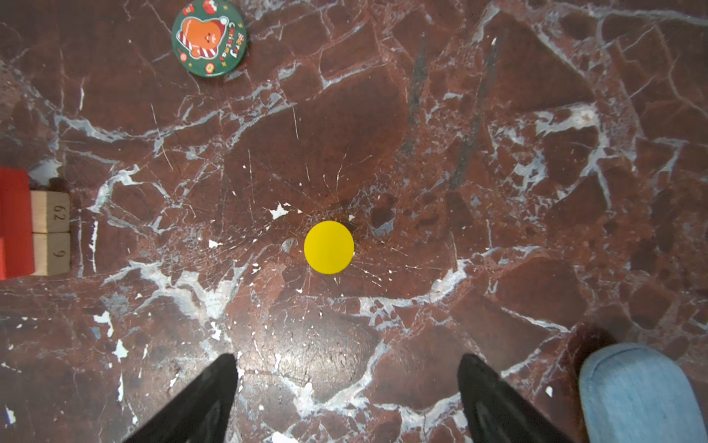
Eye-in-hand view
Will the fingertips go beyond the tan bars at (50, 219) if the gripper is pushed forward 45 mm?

no

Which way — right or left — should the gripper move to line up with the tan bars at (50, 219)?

left

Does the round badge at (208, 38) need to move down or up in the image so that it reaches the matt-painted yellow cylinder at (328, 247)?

down

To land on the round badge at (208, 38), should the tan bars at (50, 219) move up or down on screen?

up

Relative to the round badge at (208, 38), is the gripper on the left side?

no

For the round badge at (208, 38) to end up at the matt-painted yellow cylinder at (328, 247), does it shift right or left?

right

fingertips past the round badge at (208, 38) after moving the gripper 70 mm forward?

no

